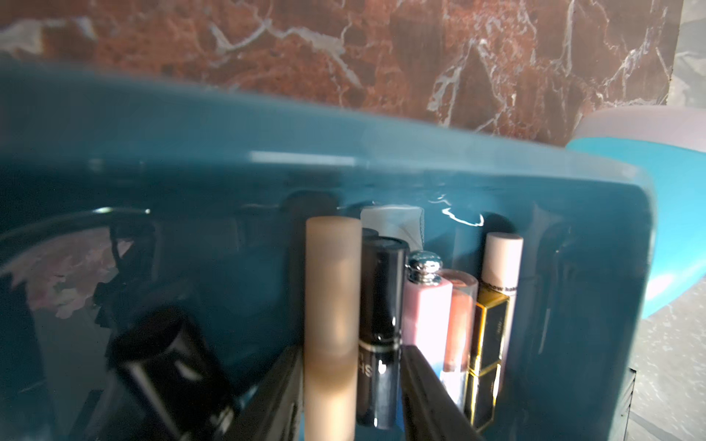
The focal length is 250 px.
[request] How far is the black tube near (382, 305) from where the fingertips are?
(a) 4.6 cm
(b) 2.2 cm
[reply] b
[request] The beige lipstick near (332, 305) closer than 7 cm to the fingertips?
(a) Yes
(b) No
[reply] a
